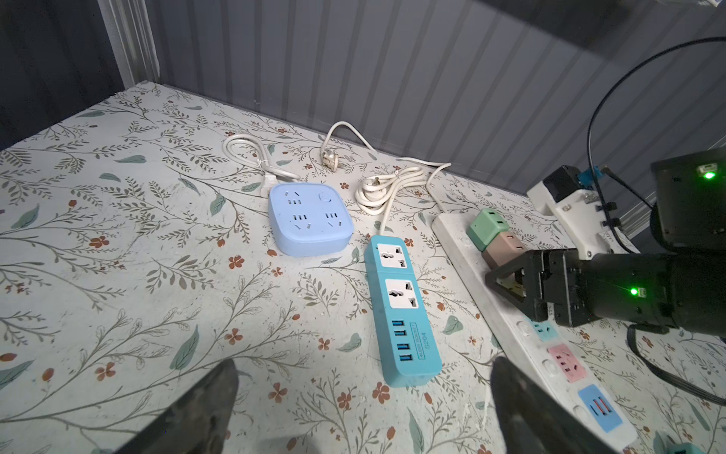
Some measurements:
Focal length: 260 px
If this image were projected onto a thin screen and watched from behind the screen, would the teal power strip located at column 407, row 344 appear to the right or left of the white power strip located at column 583, row 396?
right
If this image is rotated 90 degrees counterclockwise, would the white power strip located at column 583, row 396 end up above or below the gripper?
above
